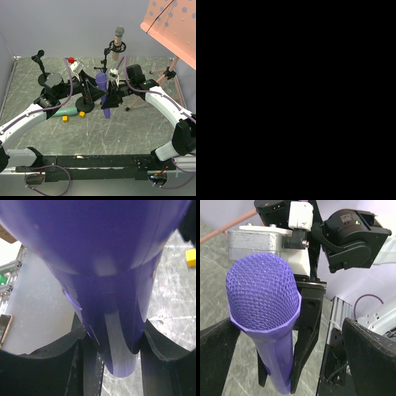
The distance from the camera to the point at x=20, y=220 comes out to 0.040 m.
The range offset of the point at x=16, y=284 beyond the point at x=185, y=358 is 0.756 m.
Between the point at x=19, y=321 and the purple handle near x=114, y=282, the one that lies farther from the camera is the point at x=19, y=321.
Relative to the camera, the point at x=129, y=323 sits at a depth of 0.078 m.
